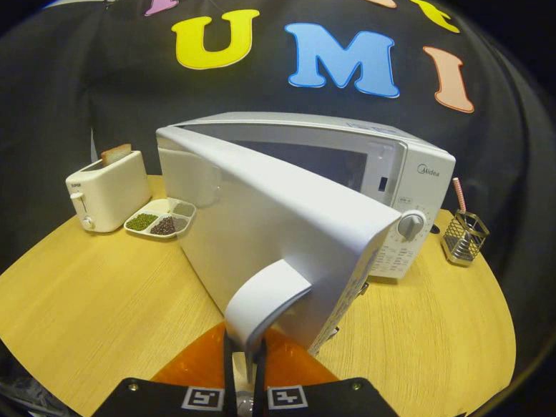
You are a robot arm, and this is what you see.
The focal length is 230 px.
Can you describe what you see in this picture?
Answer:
My gripper is at the handle of a partly open white microwave on a wooden table, with a toaster holding bread and a divided tray on the left, a small wire basket on the right, and colourful letters on a dark backdrop behind.
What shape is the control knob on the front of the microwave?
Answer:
Round.
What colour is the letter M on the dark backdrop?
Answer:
The letter M is blue.
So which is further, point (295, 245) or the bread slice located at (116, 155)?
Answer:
The bread slice located at (116, 155).
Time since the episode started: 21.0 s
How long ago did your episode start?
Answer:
21.0 seconds ago.
